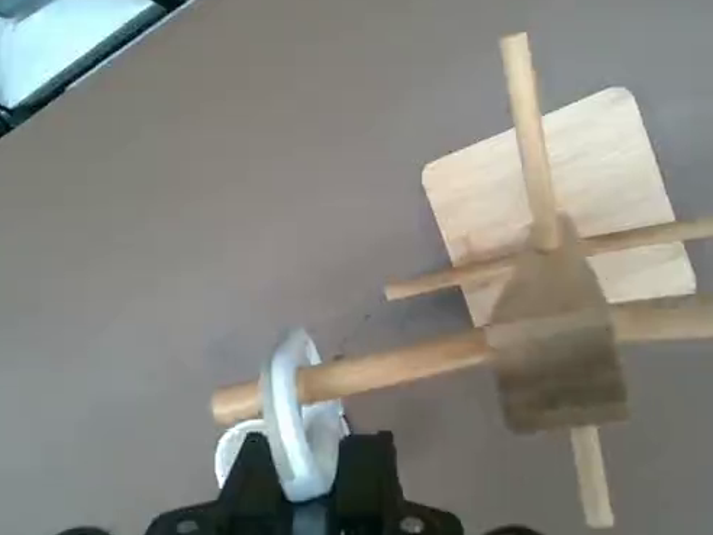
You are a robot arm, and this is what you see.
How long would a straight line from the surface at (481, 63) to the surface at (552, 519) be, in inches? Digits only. 14.6
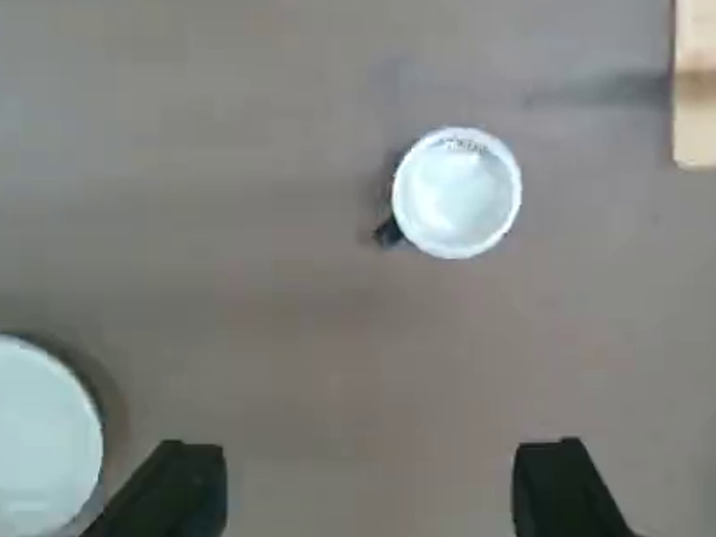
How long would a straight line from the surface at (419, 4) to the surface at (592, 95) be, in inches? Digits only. 6.6
